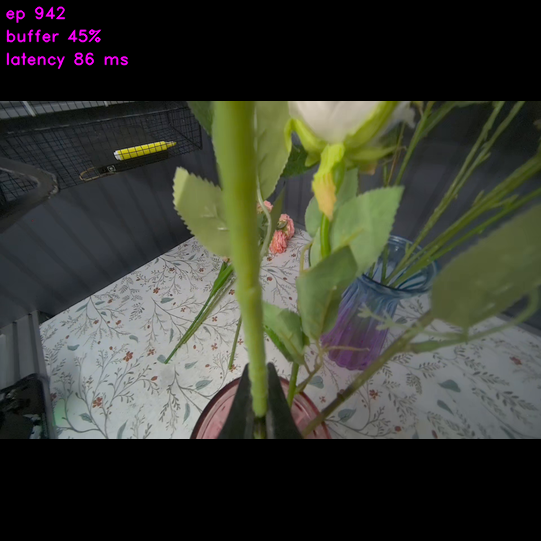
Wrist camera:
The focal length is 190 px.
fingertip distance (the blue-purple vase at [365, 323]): 235 mm
